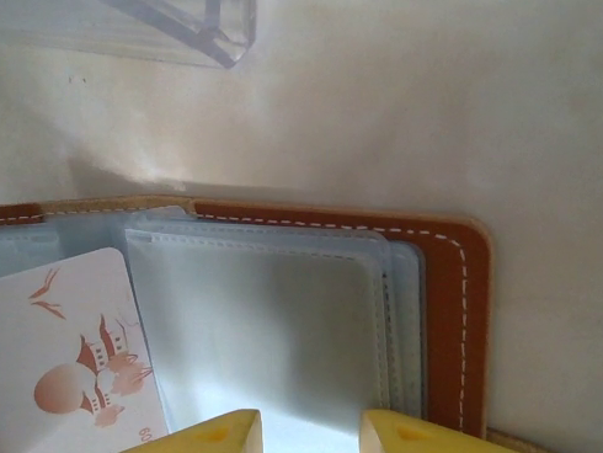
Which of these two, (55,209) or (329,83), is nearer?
(329,83)

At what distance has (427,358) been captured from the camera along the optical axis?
8.3 centimetres

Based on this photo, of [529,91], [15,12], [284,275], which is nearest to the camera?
[529,91]

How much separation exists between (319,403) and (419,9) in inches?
2.84

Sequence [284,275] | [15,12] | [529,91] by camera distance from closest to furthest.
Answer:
1. [529,91]
2. [284,275]
3. [15,12]

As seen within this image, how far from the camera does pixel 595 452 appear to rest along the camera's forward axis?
0.078 metres

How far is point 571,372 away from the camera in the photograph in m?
0.075

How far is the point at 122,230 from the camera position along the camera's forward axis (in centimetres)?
10.5

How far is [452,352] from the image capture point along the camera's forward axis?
81 mm

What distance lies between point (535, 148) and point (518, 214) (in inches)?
0.40

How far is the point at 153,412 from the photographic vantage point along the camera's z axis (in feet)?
0.385

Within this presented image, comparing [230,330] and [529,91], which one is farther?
[230,330]

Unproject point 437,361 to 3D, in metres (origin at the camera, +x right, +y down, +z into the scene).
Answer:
(0.024, 0.023, 0.082)

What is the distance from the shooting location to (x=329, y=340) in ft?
0.290

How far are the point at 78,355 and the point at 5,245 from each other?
35mm

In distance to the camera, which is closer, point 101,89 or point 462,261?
point 462,261

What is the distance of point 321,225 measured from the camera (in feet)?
0.285

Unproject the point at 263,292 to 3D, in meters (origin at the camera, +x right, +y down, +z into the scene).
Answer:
(-0.007, 0.013, 0.092)

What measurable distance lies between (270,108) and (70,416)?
81 millimetres

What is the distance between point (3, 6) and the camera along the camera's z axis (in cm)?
11.3

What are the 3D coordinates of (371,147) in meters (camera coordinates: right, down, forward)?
(0.011, -0.013, 0.080)

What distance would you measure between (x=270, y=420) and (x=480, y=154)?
0.070m

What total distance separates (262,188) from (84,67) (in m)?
0.050
